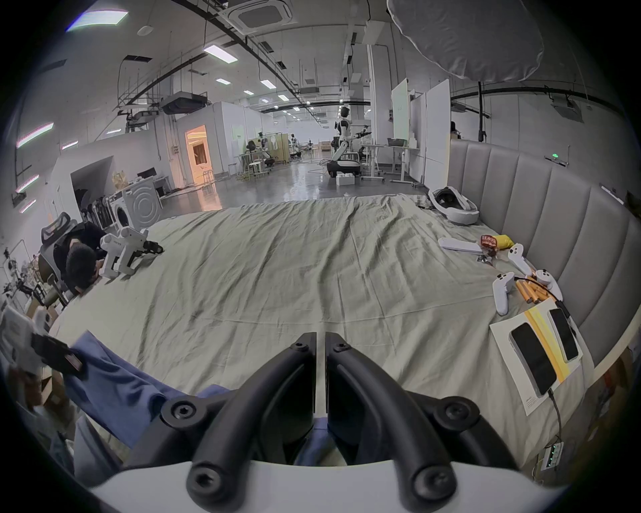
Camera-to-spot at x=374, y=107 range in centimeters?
407.8 cm
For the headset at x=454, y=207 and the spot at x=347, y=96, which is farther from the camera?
the spot at x=347, y=96
